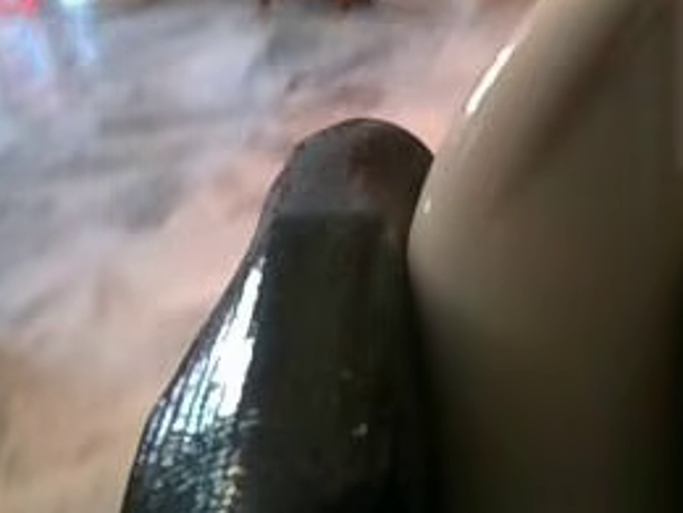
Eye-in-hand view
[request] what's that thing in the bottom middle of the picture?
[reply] a dark, shiny rounded finger-like shape
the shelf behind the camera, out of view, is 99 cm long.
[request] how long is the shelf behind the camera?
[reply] the shelf is 99 cm long.
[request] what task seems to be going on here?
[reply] can't tell, maybe gripping or touching something
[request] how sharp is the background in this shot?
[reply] the background is quite blurry and out of focus.
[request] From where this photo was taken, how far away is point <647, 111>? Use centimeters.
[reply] 6.5
